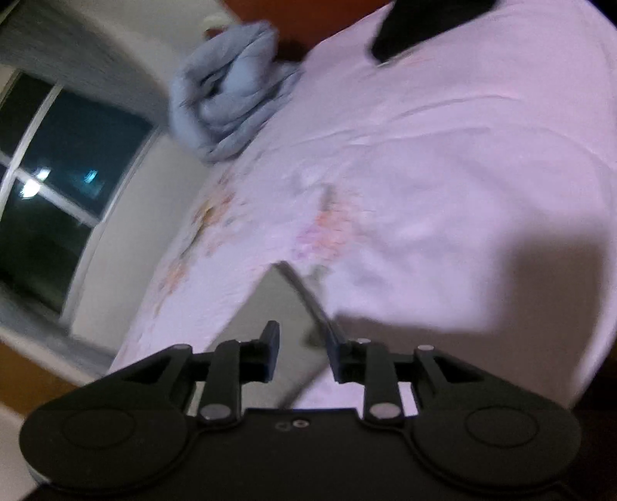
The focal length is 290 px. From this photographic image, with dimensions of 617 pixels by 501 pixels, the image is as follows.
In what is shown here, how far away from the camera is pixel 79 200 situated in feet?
4.759

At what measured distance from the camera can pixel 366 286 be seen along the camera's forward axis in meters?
0.196

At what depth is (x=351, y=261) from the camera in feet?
0.724

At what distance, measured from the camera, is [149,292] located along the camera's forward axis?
3.463ft

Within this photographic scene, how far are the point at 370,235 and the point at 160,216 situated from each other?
1762mm

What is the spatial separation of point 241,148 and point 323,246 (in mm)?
713

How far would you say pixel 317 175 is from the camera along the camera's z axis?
13.49 inches

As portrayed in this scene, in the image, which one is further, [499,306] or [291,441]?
[499,306]

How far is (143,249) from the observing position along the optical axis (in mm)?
1658

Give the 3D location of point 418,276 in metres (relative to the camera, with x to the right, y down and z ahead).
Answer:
(0.071, 0.008, 0.167)

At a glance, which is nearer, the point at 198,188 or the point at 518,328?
the point at 518,328

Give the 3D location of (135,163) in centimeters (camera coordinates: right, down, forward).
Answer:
(-107.8, -64.5, 153.6)

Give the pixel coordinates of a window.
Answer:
(50,173)

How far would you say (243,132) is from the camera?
2.643ft

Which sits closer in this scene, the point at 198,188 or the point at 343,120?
the point at 343,120

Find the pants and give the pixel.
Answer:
(281, 308)

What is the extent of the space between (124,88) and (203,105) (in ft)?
3.686

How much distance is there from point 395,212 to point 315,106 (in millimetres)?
414

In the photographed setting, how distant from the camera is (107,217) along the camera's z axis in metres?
1.529
